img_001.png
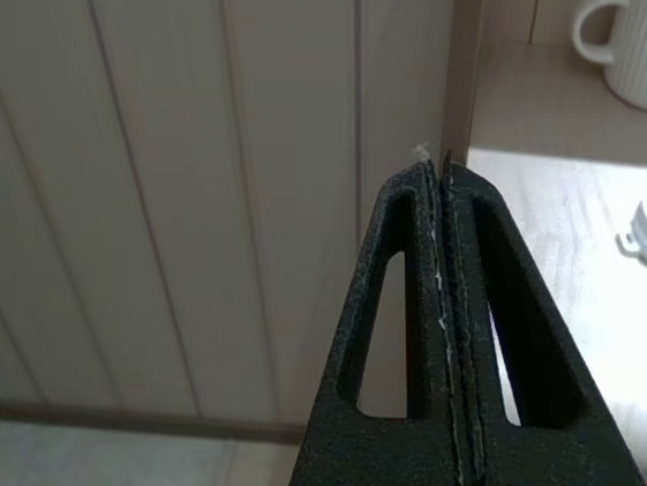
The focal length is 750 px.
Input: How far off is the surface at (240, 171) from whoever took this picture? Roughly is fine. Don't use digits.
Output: seventy-nine centimetres
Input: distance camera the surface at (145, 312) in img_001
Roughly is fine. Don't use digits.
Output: ninety-eight centimetres
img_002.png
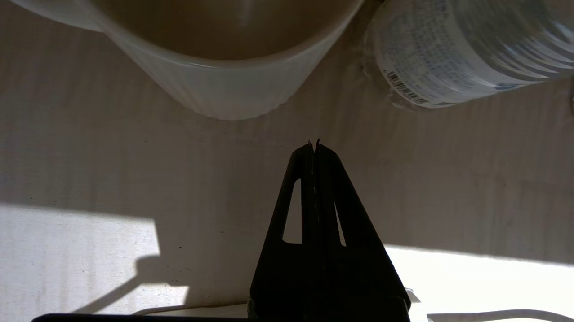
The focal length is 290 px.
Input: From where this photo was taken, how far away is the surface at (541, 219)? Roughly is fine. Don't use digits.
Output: twenty-three centimetres
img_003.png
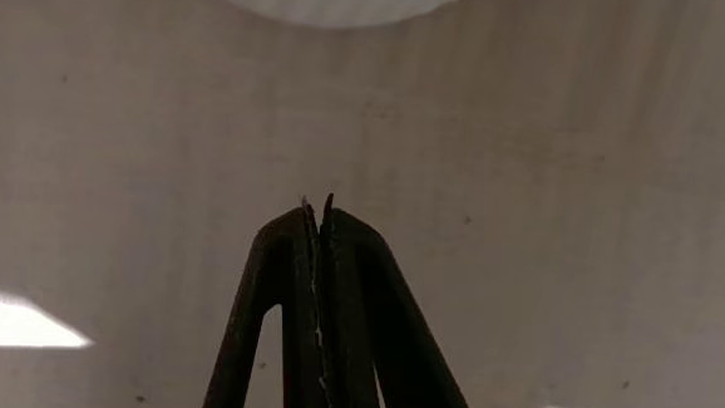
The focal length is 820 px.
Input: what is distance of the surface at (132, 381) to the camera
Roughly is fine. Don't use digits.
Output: sixteen centimetres
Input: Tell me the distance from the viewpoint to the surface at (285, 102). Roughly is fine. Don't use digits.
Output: eighteen centimetres
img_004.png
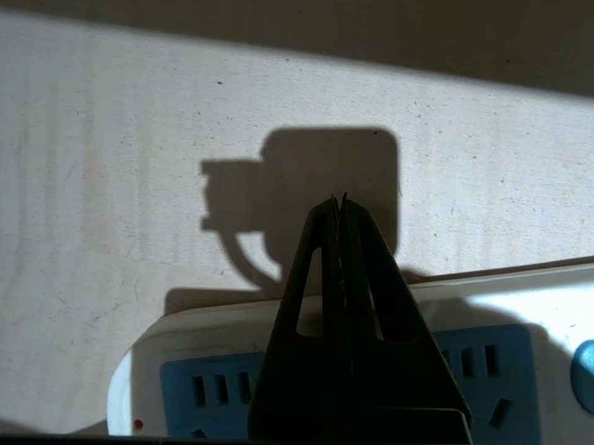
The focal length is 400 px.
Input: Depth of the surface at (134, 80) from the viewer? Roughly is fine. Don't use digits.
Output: fifteen centimetres
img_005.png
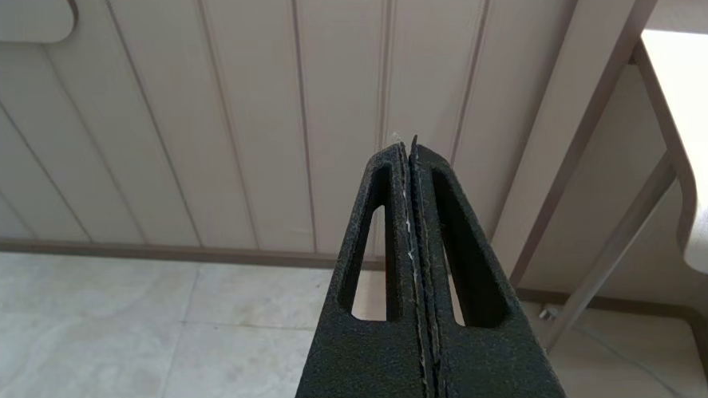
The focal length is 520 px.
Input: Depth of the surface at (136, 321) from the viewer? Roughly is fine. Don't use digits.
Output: one hundred six centimetres
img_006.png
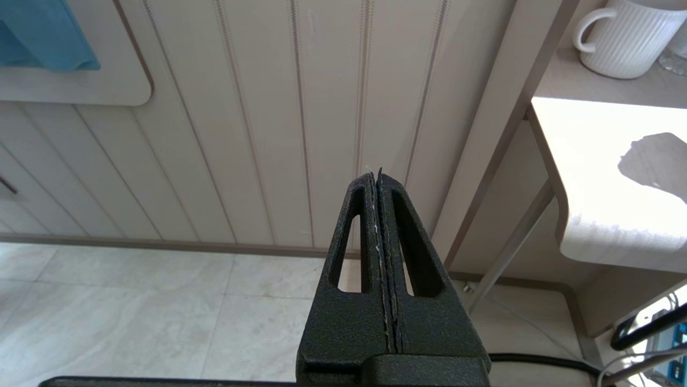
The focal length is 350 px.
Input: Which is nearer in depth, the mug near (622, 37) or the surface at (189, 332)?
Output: the mug near (622, 37)
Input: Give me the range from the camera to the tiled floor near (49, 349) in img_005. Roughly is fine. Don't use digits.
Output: one hundred three centimetres
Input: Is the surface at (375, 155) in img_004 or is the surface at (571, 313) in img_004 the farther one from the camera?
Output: the surface at (375, 155) in img_004
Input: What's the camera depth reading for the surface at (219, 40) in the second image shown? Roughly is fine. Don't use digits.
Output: seventeen centimetres
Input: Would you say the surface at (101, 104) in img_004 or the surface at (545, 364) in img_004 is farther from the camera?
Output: the surface at (101, 104) in img_004
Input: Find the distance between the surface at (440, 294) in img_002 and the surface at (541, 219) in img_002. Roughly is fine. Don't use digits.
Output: ten centimetres
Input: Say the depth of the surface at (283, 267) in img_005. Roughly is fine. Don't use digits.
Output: one hundred twelve centimetres
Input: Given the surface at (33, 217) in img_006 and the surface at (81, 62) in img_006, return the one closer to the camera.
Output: the surface at (81, 62) in img_006
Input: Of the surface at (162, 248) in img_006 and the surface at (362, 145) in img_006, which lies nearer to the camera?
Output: the surface at (362, 145) in img_006
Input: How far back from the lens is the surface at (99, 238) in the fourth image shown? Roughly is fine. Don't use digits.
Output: fifteen centimetres
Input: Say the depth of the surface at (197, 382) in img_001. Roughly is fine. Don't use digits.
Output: one hundred eight centimetres
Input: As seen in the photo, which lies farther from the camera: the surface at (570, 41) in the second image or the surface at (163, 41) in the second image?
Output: the surface at (163, 41) in the second image
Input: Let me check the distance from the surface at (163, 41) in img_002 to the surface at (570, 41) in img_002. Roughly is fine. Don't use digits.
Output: eighteen centimetres
